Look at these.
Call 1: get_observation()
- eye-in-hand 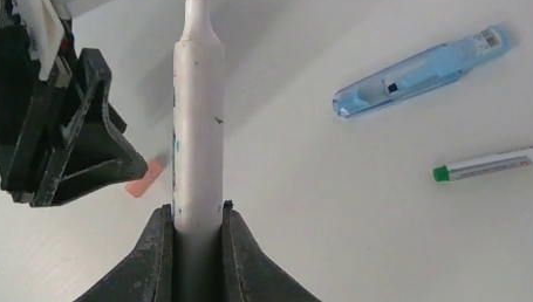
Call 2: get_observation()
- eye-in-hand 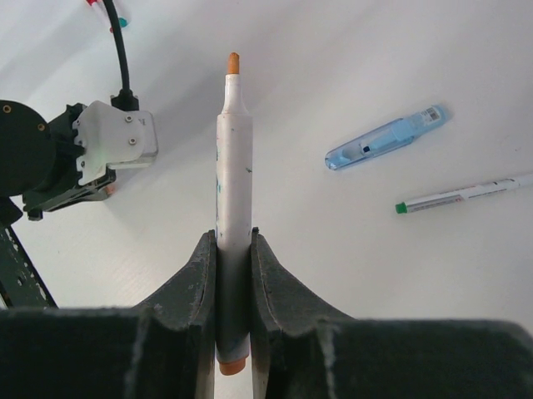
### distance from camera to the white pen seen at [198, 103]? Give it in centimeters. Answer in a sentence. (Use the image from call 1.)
The range from the camera to the white pen seen at [198, 103] is 11.7 cm.

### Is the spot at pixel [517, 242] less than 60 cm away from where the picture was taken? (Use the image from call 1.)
yes

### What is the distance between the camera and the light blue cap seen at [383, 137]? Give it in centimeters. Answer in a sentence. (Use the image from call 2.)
The light blue cap seen at [383, 137] has a depth from the camera of 35.4 cm.

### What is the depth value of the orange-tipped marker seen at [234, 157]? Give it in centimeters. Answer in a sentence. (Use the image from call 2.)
The depth of the orange-tipped marker seen at [234, 157] is 11.7 cm.

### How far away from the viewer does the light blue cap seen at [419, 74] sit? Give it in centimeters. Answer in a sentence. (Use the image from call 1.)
From the lens, the light blue cap seen at [419, 74] is about 35.1 cm away.

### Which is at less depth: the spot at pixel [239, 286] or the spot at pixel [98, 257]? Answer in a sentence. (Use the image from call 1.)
The nearer to the camera, of the spot at pixel [239, 286] and the spot at pixel [98, 257], is the spot at pixel [239, 286].

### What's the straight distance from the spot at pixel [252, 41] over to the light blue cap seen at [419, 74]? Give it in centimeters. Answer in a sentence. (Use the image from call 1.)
As the crow flies, the spot at pixel [252, 41] to the light blue cap seen at [419, 74] is 12.4 cm.

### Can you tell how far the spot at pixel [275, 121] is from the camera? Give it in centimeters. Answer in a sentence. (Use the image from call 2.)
The camera is separated from the spot at pixel [275, 121] by 39.4 cm.

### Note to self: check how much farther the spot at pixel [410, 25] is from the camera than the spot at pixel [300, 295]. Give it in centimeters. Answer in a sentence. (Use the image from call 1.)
Along the optical axis, the spot at pixel [410, 25] is offset behind the spot at pixel [300, 295] by 28.5 cm.

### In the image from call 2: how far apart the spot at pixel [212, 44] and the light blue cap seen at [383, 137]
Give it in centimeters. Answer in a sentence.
Taking depth into account, the spot at pixel [212, 44] and the light blue cap seen at [383, 137] are 24.2 cm apart.

